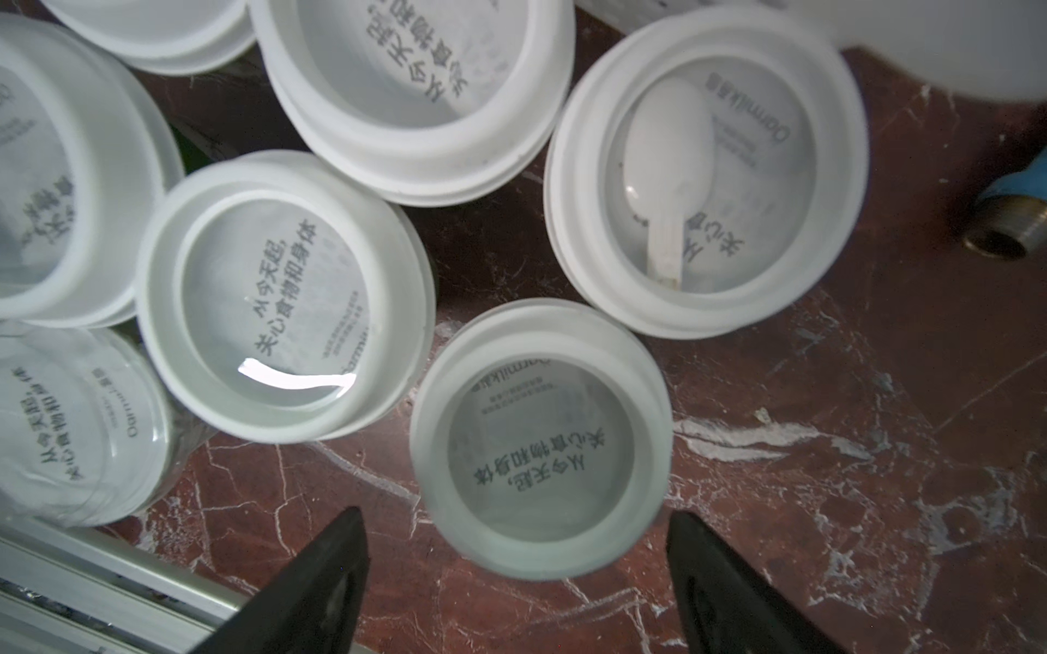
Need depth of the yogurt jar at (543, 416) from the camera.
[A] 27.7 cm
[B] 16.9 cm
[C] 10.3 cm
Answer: C
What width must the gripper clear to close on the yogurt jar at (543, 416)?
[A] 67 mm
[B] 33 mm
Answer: A
